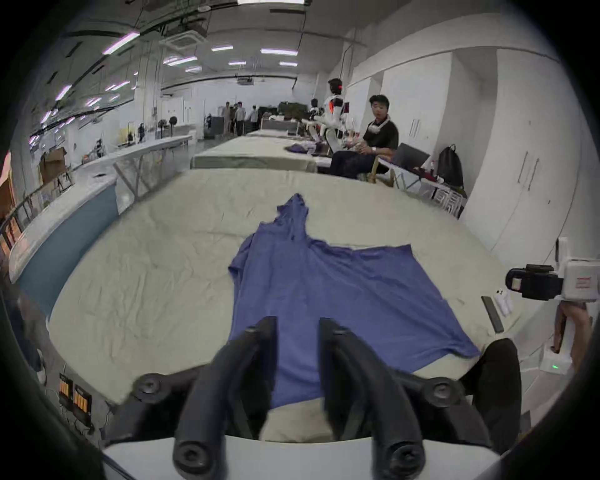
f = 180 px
**Question:** Report the depth value at the point at (360, 154).
**Answer:** roughly 1616 millimetres

**Question:** What's the straight distance from the point at (414, 110) over to the point at (244, 302)?
**Answer:** roughly 2827 millimetres

**Question:** Could you estimate how far the point at (236, 227) is from the camera?
**Answer:** roughly 525 millimetres

**Question:** Find which of the point at (163, 352) and the point at (414, 110) lies farther from the camera.
**Answer:** the point at (414, 110)

**Question:** Estimate the camera's range to the point at (209, 231).
**Answer:** roughly 487 millimetres

**Question:** How far off is the point at (327, 140) from whoever took this picture?
**Answer:** roughly 2235 millimetres

